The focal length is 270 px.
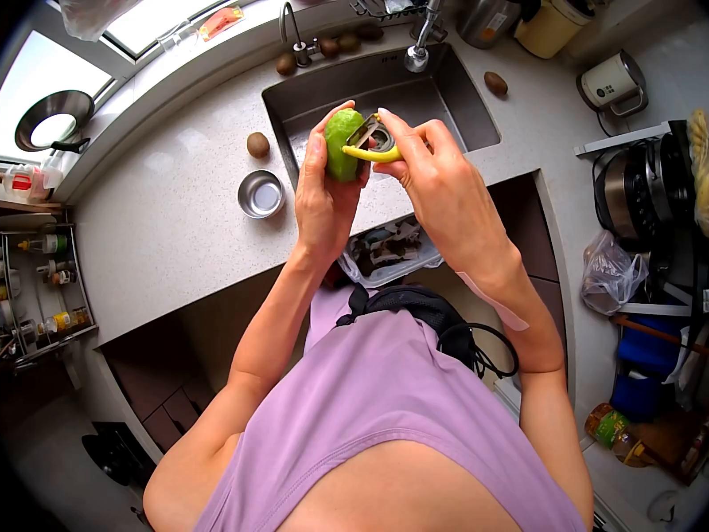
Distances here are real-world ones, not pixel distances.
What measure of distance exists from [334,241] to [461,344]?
29.1 cm

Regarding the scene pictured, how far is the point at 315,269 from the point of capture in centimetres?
27.9

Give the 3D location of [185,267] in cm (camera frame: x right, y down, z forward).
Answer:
(-44.5, 0.7, 61.5)

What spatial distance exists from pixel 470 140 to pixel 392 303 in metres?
0.641

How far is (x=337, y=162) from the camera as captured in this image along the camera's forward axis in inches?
8.90

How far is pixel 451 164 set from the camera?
17.3 cm

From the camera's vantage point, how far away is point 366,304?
0.486 metres

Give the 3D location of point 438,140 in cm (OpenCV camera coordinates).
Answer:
(6.3, -9.5, 18.4)

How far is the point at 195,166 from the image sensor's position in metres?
0.586

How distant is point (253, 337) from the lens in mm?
318

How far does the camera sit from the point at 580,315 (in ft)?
2.016

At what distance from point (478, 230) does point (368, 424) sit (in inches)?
7.44

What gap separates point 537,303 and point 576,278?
2.027 ft

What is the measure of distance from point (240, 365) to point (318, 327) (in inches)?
8.07

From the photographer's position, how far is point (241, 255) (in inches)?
24.02

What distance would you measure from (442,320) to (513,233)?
630 millimetres

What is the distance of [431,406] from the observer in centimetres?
25.7

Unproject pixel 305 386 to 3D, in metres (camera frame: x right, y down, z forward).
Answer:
(-0.054, 0.128, 0.266)
